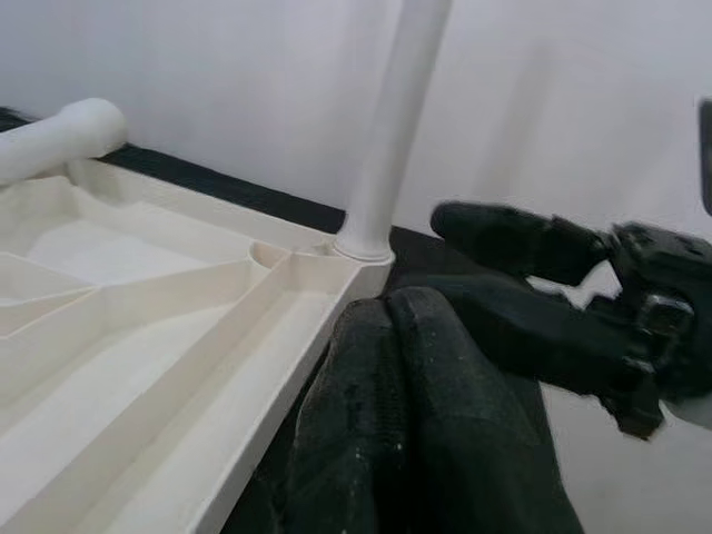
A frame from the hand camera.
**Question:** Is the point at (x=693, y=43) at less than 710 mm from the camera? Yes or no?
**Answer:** yes

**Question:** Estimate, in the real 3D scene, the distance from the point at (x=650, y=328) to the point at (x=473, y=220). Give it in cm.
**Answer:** 8.2 cm

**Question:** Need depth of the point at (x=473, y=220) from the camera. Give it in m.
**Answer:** 0.205 m

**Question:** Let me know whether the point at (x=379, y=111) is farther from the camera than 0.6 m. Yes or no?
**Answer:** no

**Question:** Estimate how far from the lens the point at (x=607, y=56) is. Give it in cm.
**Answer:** 44.1 cm

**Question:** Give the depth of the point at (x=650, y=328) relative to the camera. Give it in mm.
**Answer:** 151 mm

